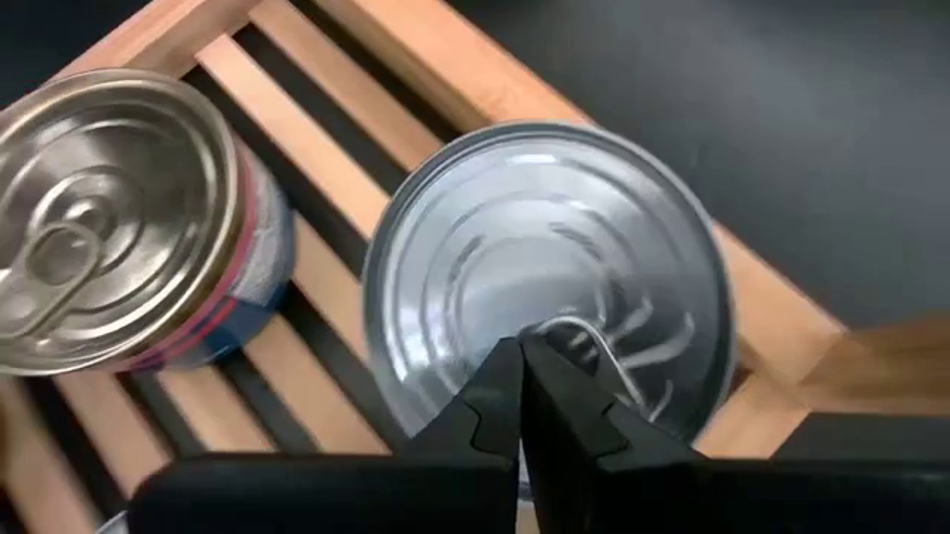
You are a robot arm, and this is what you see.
horizontal and vertical fingertip correction for the red-and-blue-labelled tin seen at (110, 223):
109 mm left / 24 mm up
end effector to the red-and-blue-labelled tin seen at (110, 223) axial:
28 mm
